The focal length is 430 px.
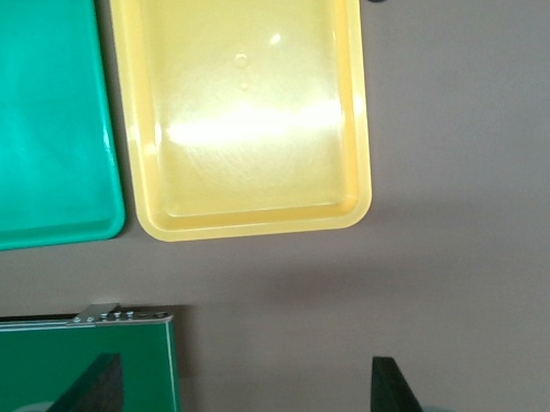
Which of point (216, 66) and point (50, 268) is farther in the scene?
point (50, 268)

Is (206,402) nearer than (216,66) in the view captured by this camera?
No

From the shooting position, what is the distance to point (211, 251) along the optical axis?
511mm

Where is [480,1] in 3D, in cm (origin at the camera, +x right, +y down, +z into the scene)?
(22.7, -22.7, 46.8)

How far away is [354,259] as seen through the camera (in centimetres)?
50.5

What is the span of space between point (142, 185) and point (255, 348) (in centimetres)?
24.0

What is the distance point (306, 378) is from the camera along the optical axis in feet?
1.72

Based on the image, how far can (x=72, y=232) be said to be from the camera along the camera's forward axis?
502 mm

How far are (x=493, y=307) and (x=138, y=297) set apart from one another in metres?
0.43

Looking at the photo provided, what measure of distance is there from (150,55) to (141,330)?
308 millimetres

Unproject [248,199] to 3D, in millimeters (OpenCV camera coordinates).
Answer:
(-32, -8, 504)

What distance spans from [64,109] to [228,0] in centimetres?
22.8

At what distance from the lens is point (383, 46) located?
18.83 inches

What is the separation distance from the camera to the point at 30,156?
0.51m

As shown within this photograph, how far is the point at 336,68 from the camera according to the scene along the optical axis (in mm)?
481

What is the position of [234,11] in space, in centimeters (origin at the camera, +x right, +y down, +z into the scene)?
(-4.5, -21.9, 48.0)

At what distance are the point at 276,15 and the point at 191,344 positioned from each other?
401 millimetres

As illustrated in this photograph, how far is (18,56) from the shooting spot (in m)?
0.50

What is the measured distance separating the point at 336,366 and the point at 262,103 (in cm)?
32.9

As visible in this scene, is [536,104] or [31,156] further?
[31,156]

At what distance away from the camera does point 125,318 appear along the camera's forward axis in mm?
465
